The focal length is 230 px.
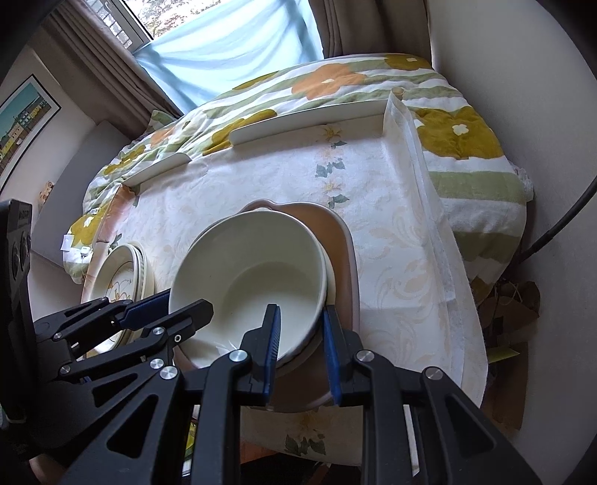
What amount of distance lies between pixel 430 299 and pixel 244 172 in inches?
11.47

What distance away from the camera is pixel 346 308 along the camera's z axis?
0.443ft

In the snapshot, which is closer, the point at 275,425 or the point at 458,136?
the point at 275,425

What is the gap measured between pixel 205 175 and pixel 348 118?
250mm

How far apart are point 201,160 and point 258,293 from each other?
0.323m

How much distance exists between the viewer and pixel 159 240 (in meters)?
0.326

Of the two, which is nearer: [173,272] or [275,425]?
[275,425]

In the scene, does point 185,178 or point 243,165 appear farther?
point 185,178

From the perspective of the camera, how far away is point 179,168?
38.9 cm

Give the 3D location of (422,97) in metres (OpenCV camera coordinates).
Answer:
(0.402, -0.509, 0.533)

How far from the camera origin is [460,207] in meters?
0.373

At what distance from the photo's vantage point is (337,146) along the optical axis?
0.284 m

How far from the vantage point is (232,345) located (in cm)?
15.3

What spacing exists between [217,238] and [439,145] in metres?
0.548

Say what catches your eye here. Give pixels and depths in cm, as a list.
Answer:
- brown plate (344, 242): 14.9 cm
- white bowl (254, 280): 17.7 cm

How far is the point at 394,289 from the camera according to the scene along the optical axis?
18.6cm

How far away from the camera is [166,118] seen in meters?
1.233

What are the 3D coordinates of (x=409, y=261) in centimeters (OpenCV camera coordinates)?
(10.0, 0.7, 19.1)
